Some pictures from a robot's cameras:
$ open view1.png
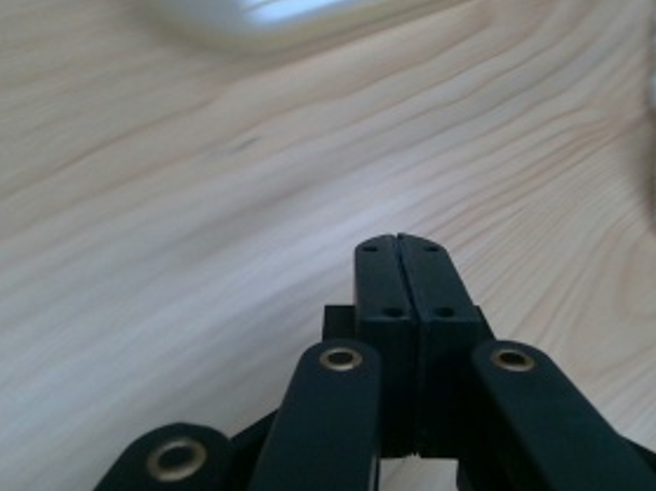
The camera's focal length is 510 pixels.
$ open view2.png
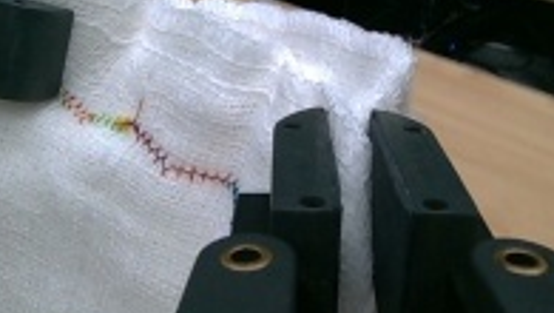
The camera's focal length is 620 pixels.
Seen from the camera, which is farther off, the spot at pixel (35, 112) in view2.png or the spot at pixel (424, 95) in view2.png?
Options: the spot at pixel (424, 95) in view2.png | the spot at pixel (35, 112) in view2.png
the spot at pixel (424, 95) in view2.png
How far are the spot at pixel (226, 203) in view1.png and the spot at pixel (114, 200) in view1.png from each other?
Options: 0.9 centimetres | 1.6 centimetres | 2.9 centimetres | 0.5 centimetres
2.9 centimetres
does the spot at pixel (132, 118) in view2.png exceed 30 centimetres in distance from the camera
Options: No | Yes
No
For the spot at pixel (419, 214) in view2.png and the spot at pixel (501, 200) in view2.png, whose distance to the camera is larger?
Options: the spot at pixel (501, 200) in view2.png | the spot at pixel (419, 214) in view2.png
the spot at pixel (501, 200) in view2.png
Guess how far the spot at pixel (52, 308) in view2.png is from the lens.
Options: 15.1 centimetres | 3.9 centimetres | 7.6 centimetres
15.1 centimetres
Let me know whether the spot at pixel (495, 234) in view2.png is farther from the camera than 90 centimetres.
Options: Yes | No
No
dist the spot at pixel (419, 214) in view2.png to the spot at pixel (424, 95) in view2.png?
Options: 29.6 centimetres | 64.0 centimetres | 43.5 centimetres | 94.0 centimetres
43.5 centimetres
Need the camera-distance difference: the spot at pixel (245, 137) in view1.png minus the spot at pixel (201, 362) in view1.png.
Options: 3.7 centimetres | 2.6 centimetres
3.7 centimetres
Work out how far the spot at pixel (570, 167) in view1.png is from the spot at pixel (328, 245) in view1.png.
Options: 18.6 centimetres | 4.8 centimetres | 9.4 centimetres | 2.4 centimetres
9.4 centimetres
